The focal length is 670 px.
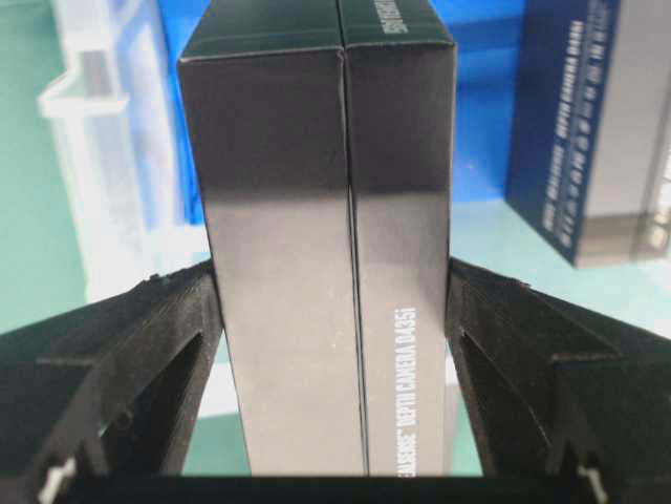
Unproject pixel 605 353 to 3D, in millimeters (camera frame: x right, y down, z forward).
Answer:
(39, 16, 99)

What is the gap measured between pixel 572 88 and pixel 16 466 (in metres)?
0.302

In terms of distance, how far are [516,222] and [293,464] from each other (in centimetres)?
25.6

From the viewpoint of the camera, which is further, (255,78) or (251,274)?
(251,274)

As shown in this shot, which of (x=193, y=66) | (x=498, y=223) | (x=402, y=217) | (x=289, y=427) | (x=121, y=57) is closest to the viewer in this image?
(x=193, y=66)

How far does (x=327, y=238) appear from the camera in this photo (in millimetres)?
147

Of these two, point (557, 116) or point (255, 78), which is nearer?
point (255, 78)

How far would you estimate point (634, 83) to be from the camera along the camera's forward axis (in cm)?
29.7

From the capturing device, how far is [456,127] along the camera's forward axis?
1.296 feet

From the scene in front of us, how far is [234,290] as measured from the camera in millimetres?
152

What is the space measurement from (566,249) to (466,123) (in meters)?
0.097

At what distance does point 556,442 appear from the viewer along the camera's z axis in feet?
0.333

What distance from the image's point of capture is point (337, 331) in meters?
0.159

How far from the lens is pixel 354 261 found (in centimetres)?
15.0

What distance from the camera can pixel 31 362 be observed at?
9.8 cm

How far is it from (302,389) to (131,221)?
3.94 inches

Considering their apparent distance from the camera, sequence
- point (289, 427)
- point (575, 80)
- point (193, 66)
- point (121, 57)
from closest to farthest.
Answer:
1. point (193, 66)
2. point (289, 427)
3. point (121, 57)
4. point (575, 80)

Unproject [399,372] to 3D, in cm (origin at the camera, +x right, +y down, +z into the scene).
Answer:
(1.6, 3.2, 16.6)

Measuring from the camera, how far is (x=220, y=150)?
0.439ft

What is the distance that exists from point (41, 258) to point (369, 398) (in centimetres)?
30.0

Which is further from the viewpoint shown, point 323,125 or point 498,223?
point 498,223

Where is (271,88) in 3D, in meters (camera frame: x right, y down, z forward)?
(-0.012, -0.028, 0.128)

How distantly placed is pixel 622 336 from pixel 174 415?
86mm
